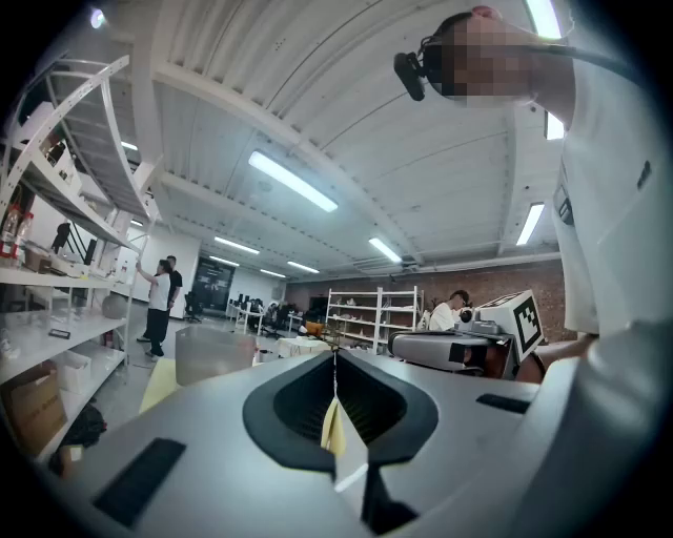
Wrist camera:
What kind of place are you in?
An indoor workshop or lab
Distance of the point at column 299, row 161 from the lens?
Roughly 1.8 m.
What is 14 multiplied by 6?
84
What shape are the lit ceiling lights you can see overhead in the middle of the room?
Long, thin rectangles
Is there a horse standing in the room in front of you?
No
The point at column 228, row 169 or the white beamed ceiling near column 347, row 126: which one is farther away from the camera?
The point at column 228, row 169.
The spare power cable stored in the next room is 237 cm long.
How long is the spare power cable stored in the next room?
237 cm
